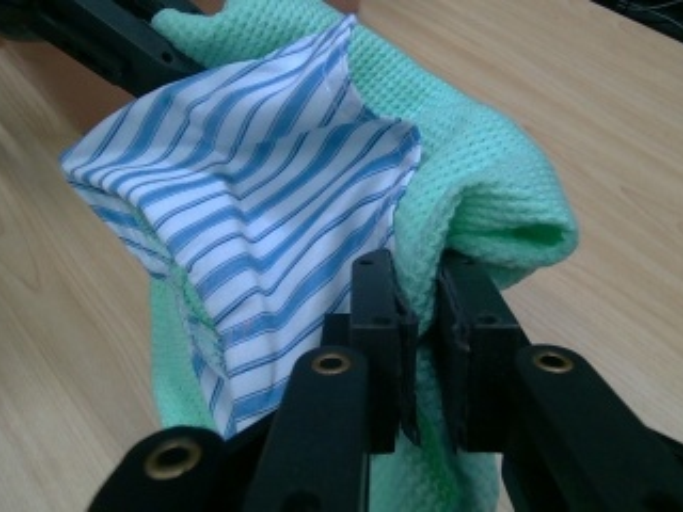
**Is the spot at pixel 148,152 set back farther from the camera than the spot at pixel 434,212?**
Yes

**Which is closer: the spot at pixel 368,116, the spot at pixel 432,250?**
The spot at pixel 432,250

**The spot at pixel 378,257 — depth? Roughly is fine.**
10 centimetres

**Give the 3D distance separating the spot at pixel 148,152 and the spot at pixel 368,116. Roughly is fine.**
6 centimetres

**Which is farther out, the spot at pixel 393,491 or the spot at pixel 613,158?**
The spot at pixel 613,158

